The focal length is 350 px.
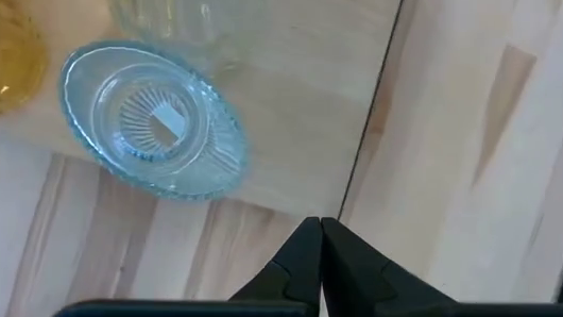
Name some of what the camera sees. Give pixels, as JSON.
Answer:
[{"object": "clear vase", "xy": [154, 121]}]

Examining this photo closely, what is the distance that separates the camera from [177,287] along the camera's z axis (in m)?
0.231

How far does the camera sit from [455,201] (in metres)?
0.270

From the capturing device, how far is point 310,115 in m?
0.197

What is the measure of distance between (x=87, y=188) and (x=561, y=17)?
0.385 metres

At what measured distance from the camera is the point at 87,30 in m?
0.173

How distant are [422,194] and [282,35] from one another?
0.162 m

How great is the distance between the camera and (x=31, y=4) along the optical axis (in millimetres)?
168

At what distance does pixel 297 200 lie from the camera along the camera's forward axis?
197 mm

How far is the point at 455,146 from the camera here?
0.877 ft

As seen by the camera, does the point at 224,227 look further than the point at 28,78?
Yes

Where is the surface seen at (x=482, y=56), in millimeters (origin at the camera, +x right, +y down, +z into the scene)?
(159, -80, 268)

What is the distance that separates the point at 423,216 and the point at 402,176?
0.124 feet

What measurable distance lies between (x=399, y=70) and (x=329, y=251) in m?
0.208

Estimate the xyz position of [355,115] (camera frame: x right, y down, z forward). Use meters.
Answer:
(0.044, -0.025, 0.202)

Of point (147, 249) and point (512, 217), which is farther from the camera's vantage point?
point (512, 217)

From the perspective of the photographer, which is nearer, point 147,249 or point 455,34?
point 147,249

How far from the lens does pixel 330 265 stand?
83 millimetres
